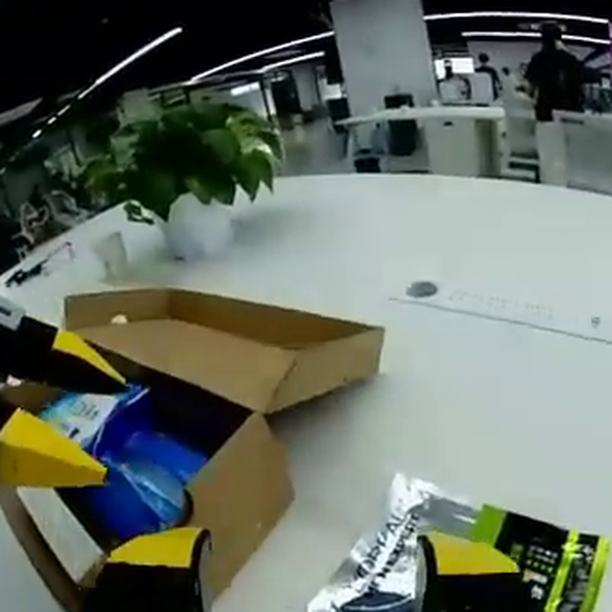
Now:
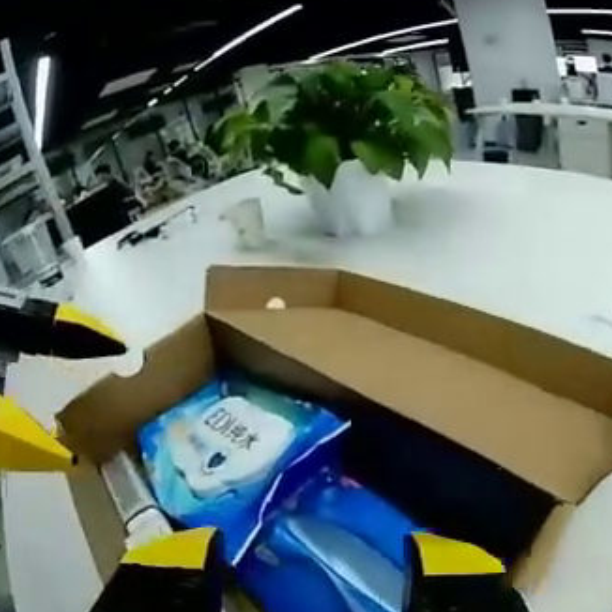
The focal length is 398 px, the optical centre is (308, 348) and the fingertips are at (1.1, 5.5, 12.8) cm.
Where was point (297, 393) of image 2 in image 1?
[127, 379]
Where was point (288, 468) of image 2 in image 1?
[107, 423]
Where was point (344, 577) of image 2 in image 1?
[145, 486]
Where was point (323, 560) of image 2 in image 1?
[132, 478]
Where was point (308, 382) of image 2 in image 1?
[132, 370]
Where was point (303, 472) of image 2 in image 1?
[119, 425]
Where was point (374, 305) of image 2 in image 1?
[195, 312]
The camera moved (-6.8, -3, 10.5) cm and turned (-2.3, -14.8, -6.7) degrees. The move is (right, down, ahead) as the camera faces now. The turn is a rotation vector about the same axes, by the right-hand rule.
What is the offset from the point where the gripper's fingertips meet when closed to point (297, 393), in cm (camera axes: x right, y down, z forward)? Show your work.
Same point in image 1: (127, 379)
Lens distortion: too large to triangulate
Depth: about 24.4 cm
Right of the camera = (x - centre x) * depth / focal length = (297 - 308) * 24.4 / 398 = -0.7 cm
Down from the camera = (y - centre y) * depth / focal length = (393 - 348) * 24.4 / 398 = 2.8 cm
From the fingertips = (right, down, depth) - fingertips = (-0.7, 2.8, 24.4) - (1.1, 5.5, 12.8) = (-1.8, -2.7, 11.6) cm
Between the fingers? no
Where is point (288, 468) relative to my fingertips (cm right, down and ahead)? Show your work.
Same point in image 1: (107, 423)
Lens distortion: significant, but it mostly cancels in the depth
Corrected for the turn = (107, 423) rotated by (2.3, 14.8, 6.7) degrees = (218, 385)
Disparity in y = 385 - 468 = -83 px
Pixels from centre = 385 - 348 = 37 px
Depth = (focal length * move down - pixels from centre * move ahead) / disparity = (398 * (-3) - 37 * 10.5) / (-83) = (-1194 - 388.5) / (-83) = -1582.5 / (-83) = 19.1 cm
Right of the camera: about -1.0 cm
Down from the camera: about 5.9 cm
From the fingertips = (right, down, depth) - fingertips = (-1.0, 5.9, 19.1) - (1.1, 5.5, 12.8) = (-2.1, 0.4, 6.3) cm
Between the fingers? no
